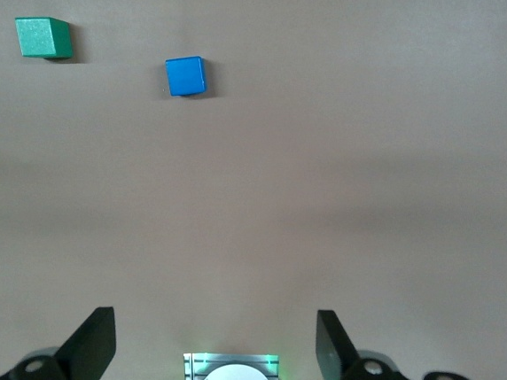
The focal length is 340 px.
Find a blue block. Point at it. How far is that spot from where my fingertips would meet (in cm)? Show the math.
Where the fingertips would meet: at (219, 317), depth ~ 16.4 cm
Blue block: at (185, 72), depth ~ 44.5 cm
Forward = object depth - fingertip depth = 44.5 - 16.4 = 28.1 cm
Right of the fingertips ~ -6.3 cm
Down from the fingertips ~ -21.7 cm
Straight-line distance = sqrt(forward**2 + right**2 + down**2) = sqrt(28.1**2 + (-6.3)**2 + (-21.7)**2) = 36.1 cm
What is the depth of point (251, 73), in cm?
52.6
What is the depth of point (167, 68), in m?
0.444
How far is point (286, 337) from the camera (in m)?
0.681
